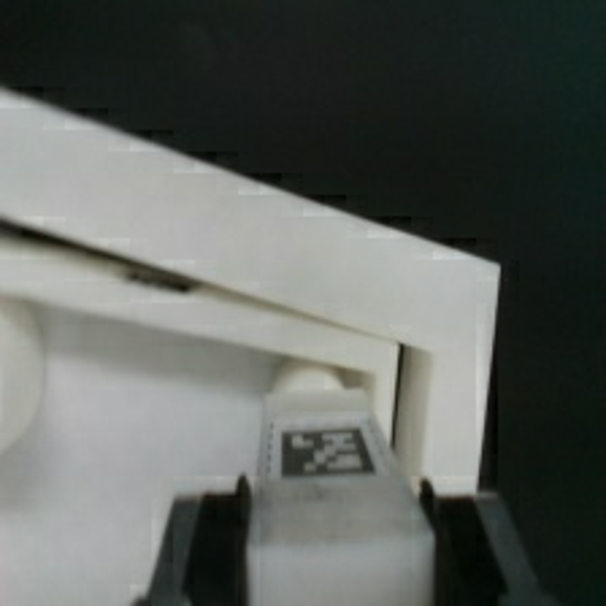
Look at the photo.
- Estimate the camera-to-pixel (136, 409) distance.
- 16.1 cm.
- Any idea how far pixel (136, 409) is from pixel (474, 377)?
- 12.2 cm.
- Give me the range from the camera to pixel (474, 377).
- 14.3 cm.
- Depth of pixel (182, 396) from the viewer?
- 16.2 cm.
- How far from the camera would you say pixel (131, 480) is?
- 16.2 cm.
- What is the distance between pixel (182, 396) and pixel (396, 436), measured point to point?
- 8.0 cm.
